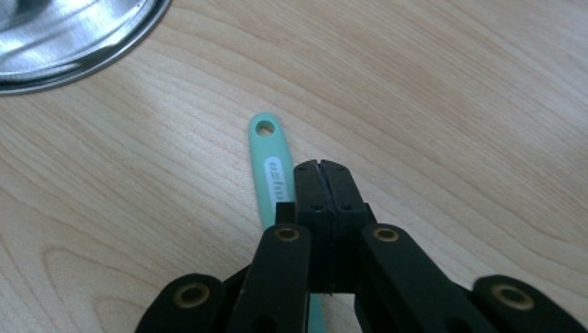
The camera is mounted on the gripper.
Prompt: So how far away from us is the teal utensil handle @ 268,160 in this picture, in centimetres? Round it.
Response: 12 cm

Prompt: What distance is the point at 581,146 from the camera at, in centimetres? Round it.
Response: 14 cm

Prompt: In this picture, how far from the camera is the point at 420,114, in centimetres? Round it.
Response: 14 cm

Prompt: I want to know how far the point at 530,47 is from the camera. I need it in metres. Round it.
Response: 0.16 m

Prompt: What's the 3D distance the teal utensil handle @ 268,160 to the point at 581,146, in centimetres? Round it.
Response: 15 cm

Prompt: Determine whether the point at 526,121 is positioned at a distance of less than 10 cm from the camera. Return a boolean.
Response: False

